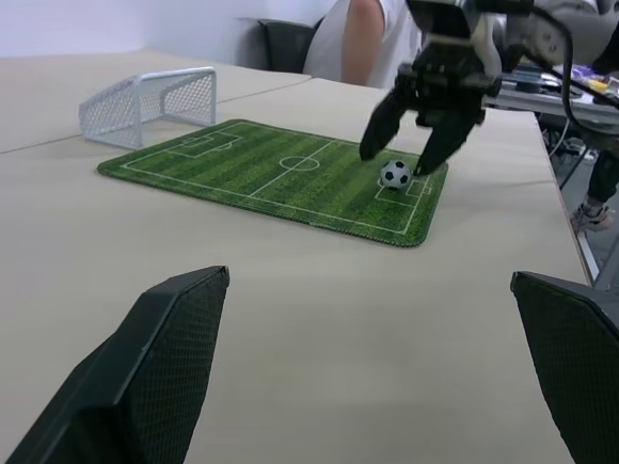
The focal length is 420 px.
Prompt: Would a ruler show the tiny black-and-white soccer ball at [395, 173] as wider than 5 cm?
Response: no

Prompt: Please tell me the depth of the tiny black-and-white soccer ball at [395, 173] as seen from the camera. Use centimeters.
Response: Approximately 30.8 cm.

